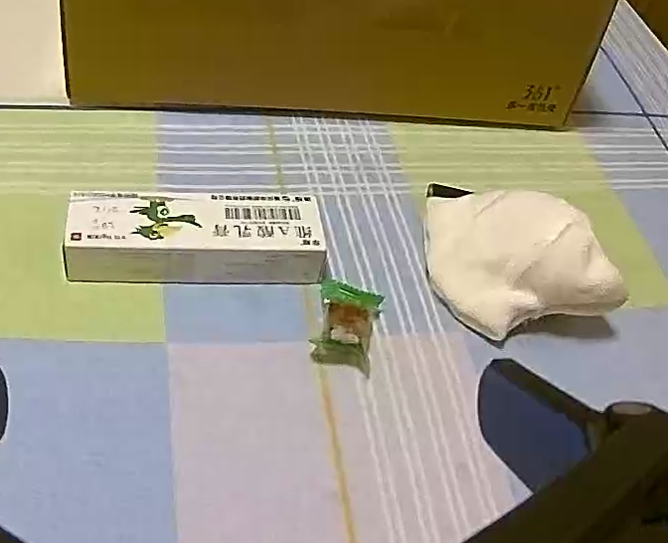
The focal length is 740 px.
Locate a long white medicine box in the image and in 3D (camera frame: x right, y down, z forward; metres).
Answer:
(193,237), at (-0.066, -0.016, 0.343)

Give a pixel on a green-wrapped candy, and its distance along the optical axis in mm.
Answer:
[344, 325], 345 mm

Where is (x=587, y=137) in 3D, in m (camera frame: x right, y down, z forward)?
(0.181, -0.090, 0.497)

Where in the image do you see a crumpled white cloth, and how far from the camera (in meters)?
(516, 259), 0.357 meters

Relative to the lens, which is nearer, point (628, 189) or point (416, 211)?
point (416, 211)

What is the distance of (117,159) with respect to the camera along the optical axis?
0.404 m

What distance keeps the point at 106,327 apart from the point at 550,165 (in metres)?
0.299

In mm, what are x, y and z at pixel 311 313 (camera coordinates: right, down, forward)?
(-11, 20, 360)

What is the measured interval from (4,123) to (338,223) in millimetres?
206

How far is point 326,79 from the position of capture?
0.435m

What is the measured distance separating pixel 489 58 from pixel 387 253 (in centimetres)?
14.4

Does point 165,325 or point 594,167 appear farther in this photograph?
point 594,167

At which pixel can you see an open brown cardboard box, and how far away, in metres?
(333, 32), 0.408 metres

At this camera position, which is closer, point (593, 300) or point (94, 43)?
point (593, 300)

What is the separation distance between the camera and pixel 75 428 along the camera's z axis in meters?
0.295

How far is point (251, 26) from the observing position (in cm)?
39.7

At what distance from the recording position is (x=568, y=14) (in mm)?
416

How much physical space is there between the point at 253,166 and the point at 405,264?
10.5 cm

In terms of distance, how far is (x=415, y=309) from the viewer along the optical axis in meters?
0.374

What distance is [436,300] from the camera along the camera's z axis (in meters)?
0.379

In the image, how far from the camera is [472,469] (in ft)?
1.049
